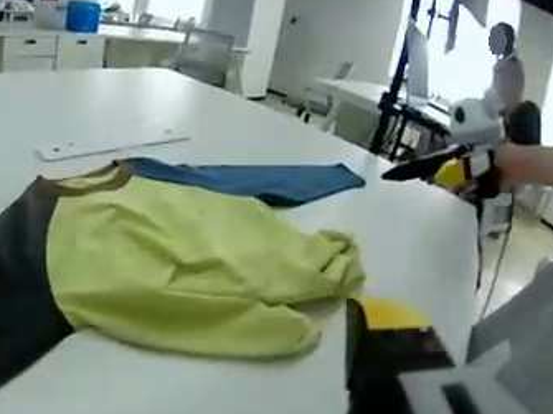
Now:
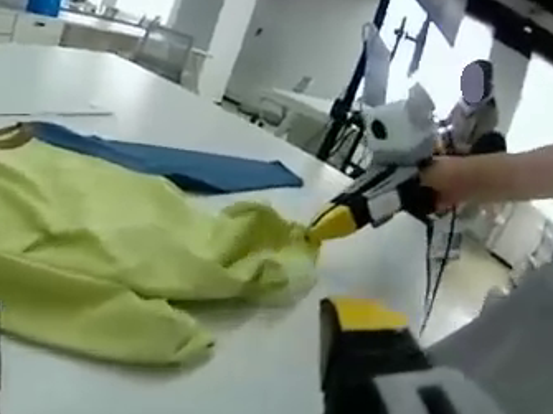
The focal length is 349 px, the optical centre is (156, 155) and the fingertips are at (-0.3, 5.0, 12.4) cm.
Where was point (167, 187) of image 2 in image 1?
[259, 206]
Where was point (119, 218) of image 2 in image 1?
[235, 243]
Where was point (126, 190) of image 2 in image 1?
[228, 215]
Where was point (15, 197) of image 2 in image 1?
[142, 235]
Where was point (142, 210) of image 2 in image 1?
[248, 232]
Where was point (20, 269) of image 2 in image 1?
[170, 299]
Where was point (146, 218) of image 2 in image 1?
[255, 240]
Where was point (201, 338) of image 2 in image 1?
[313, 330]
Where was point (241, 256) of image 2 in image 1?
[331, 261]
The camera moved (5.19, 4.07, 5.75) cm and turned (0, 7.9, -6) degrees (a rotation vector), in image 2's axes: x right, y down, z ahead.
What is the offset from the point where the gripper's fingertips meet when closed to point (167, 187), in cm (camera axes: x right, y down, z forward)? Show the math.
Same point in image 1: (259, 206)
Lens distortion: too large to triangulate
Estimated depth ≈ 38.2 cm
Right of the camera = (x - centre x) · depth / focal length = (167 - 156) · 38.2 / 349 = 1.2 cm
Down from the camera = (y - centre y) · depth / focal length = (187 - 155) · 38.2 / 349 = 3.5 cm
Offset = (right, down, depth) - fingertips = (1.2, 3.5, 38.2) - (-0.3, 5.0, 12.4) = (1.5, -1.5, 25.8) cm
Is that point where the fingertips would close? no
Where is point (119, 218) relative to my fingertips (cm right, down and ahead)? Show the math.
Same point in image 1: (235, 243)
Lens distortion: small
Without the rotation = (235, 243) rotated by (0, -7.9, 6) degrees = (176, 246)
Disparity in x = 176 - 119 = 57 px
Pixels from centre = 176 - 156 = 20 px
Depth = (focal length · move right - pixels from centre · move ahead) / disparity = (349 · 5.19 - 20 · 5.75) / 57 = (1811.31 - 115) / 57 = 1696.31 / 57 = 29.8 cm
Right of the camera = (x - centre x) · depth / focal length = (119 - 156) · 29.8 / 349 = -3.2 cm
Down from the camera = (y - centre y) · depth / focal length = (218 - 155) · 29.8 / 349 = 5.4 cm
Offset = (right, down, depth) - fingertips = (-3.2, 5.4, 29.8) - (-0.3, 5.0, 12.4) = (-2.9, 0.4, 17.4) cm
Is that point where the fingertips would close? no
